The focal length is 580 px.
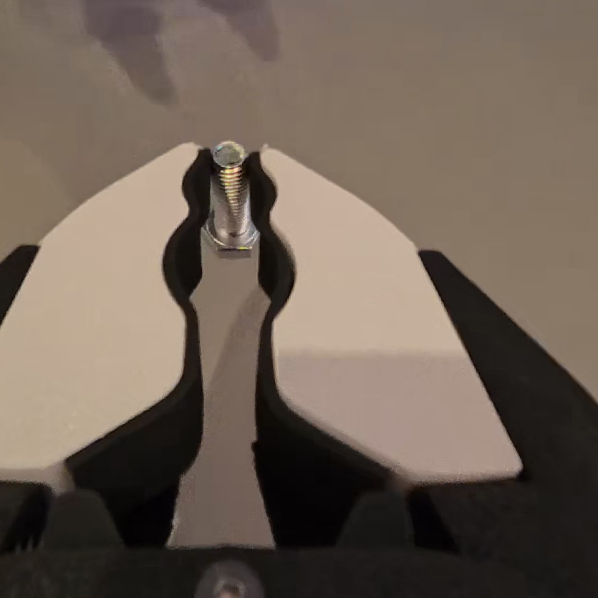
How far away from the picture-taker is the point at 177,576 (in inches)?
2.14

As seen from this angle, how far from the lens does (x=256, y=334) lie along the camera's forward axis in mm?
251

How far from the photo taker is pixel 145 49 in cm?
32.3

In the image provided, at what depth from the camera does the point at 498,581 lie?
58mm

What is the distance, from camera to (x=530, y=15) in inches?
13.46

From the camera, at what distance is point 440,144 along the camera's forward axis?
0.975ft

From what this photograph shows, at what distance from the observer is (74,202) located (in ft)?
0.903

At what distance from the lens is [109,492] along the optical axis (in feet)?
0.231

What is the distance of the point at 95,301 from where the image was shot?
82 mm
